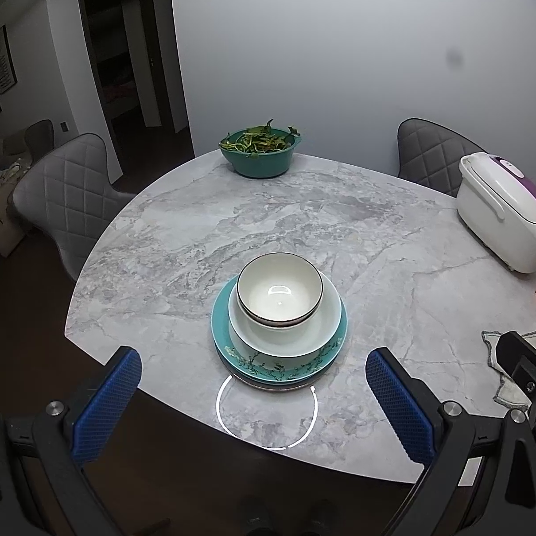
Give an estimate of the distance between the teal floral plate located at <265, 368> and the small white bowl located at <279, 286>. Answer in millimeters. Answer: 112 mm
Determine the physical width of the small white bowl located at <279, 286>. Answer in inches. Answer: 4.4 in
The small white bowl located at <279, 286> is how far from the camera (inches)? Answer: 14.1 in
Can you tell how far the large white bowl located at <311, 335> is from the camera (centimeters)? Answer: 33.2 cm
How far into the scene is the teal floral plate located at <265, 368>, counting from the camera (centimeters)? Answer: 34.8 cm
